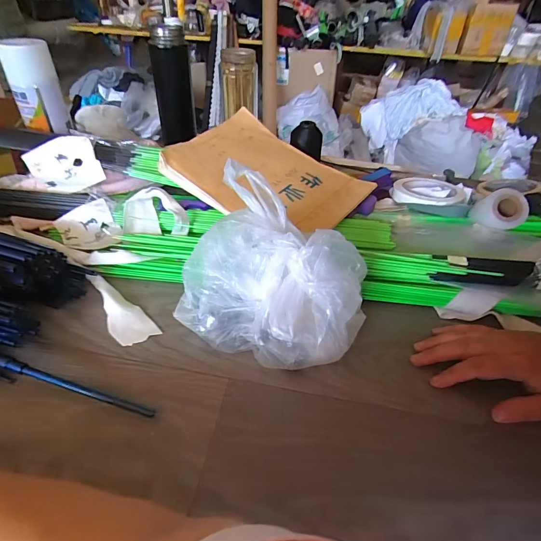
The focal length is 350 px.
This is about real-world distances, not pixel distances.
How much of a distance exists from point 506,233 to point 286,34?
7.356 feet

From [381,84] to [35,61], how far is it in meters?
2.192

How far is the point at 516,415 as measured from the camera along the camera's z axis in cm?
30.2

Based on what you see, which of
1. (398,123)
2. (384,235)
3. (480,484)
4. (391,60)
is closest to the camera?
(480,484)

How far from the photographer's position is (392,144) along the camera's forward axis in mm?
2035

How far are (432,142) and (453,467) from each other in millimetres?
1929

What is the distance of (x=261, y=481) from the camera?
0.885ft

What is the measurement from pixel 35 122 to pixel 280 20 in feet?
7.564

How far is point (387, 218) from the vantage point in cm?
51.0

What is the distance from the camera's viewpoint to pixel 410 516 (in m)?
0.254

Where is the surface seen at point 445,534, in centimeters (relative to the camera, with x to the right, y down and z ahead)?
(12.2, 18.4, 24.7)

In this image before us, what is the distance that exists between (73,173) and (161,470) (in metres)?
0.428

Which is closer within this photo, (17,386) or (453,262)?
(17,386)

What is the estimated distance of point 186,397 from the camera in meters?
0.315

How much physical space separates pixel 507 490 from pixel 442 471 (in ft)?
0.153

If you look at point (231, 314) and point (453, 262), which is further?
point (453, 262)

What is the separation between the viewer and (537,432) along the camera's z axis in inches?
11.98

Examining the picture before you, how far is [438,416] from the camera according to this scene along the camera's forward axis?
0.310 meters

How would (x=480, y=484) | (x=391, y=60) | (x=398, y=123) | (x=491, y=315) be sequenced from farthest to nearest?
(x=391, y=60), (x=398, y=123), (x=491, y=315), (x=480, y=484)

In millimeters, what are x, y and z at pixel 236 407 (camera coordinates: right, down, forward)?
(-30, 120, 311)

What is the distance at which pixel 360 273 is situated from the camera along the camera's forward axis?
1.118ft

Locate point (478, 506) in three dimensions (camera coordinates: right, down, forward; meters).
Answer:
(0.153, 0.173, 0.261)

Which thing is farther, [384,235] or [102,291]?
[384,235]
